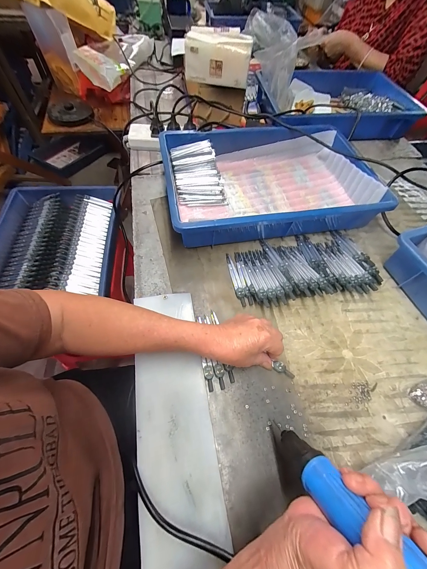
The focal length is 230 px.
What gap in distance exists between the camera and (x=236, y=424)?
308 millimetres

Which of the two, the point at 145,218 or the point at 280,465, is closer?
the point at 280,465

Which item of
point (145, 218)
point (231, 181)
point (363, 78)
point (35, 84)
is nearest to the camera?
point (145, 218)

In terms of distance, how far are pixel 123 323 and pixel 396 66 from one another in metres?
1.100

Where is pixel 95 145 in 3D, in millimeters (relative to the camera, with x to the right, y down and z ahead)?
(-734, -863, 1408)

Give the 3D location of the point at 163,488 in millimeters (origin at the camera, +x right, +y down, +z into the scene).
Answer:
(-56, 231, 263)

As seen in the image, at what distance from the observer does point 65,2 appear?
0.661 metres

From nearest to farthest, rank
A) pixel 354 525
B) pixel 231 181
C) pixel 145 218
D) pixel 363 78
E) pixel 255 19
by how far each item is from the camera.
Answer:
pixel 354 525 < pixel 145 218 < pixel 231 181 < pixel 363 78 < pixel 255 19

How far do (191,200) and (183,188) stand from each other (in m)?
0.029

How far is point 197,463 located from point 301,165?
65.0 centimetres

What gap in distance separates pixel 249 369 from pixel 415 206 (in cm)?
55.6

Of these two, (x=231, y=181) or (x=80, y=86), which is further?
(x=80, y=86)

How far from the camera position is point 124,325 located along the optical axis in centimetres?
28.2

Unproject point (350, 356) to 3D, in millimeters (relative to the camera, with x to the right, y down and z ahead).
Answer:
(215, 113, 365)

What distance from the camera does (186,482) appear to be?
0.270 m

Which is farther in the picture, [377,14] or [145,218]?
[377,14]

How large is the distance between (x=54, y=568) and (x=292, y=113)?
838mm

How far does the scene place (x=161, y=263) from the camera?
424 millimetres

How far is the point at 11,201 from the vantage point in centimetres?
58.3

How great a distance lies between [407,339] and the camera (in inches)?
15.08

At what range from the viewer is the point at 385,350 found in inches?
14.71

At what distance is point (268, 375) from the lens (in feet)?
1.124

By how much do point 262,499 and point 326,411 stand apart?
135 mm
